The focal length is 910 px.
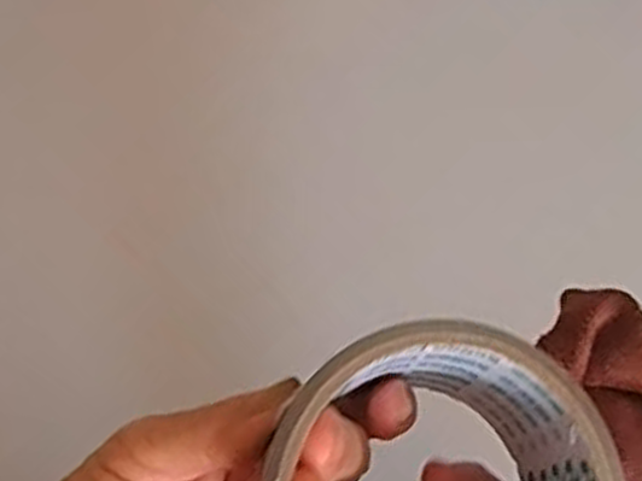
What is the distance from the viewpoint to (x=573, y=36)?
25.95 inches

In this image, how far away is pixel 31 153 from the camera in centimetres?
56.5

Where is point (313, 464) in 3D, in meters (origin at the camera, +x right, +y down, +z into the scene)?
(-0.001, 0.053, 0.220)

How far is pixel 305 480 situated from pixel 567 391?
0.070 m

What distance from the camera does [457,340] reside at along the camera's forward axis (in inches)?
9.11

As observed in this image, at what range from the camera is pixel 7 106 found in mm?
552

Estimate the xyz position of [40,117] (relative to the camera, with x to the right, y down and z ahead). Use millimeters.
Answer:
(-167, -74, 560)

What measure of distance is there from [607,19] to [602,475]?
50.3 centimetres

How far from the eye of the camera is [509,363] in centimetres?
23.6

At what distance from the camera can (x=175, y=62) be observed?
0.583 meters

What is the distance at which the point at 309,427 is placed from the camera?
0.221 metres

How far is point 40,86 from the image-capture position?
1.821 feet

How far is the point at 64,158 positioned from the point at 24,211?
0.130 feet

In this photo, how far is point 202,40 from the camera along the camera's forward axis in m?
0.593

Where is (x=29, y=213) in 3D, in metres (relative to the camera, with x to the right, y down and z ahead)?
(-0.176, -0.017, 0.574)

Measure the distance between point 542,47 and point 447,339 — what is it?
0.485 meters

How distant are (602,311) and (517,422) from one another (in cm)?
4.1
